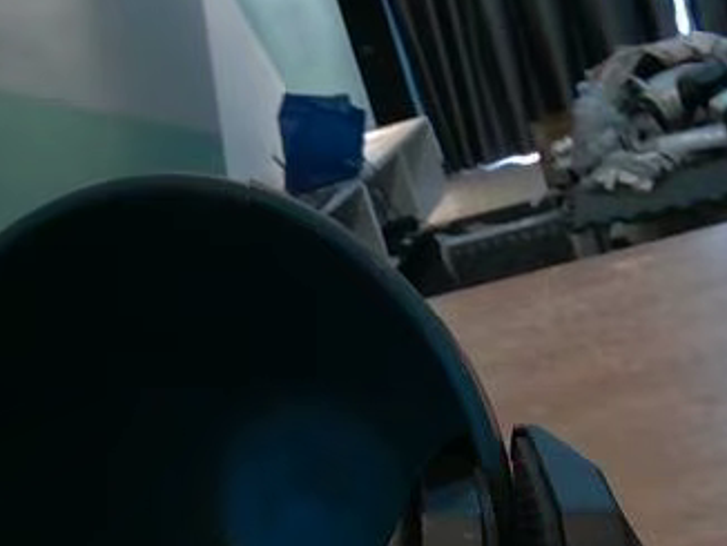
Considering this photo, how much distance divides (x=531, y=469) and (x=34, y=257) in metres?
0.072

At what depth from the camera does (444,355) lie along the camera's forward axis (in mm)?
101

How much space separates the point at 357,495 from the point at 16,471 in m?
0.055

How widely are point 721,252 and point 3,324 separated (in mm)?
563

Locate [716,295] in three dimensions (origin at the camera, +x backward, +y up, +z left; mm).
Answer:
(-543, -14, -214)

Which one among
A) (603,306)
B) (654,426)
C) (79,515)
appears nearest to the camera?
(79,515)

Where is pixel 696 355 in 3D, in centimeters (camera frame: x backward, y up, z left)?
(-47.3, -4.4, -17.7)

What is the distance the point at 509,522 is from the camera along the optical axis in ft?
0.312

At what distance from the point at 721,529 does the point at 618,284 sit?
0.988ft

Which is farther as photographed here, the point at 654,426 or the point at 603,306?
the point at 603,306

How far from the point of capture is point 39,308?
0.131m

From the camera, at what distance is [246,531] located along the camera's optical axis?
0.157 meters

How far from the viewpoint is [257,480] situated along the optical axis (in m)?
0.157

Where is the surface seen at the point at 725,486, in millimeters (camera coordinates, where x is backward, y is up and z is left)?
(-354, -86, -146)

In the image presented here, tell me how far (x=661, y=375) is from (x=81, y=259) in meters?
0.393

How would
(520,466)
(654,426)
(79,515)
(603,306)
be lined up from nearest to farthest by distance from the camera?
(520,466)
(79,515)
(654,426)
(603,306)

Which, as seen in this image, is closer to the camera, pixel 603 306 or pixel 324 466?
pixel 324 466

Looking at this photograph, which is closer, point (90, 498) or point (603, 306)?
point (90, 498)

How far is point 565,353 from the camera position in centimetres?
53.2

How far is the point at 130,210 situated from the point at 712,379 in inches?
15.19

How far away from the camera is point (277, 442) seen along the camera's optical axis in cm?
15.6

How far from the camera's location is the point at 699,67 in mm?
1978

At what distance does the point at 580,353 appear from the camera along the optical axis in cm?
52.5
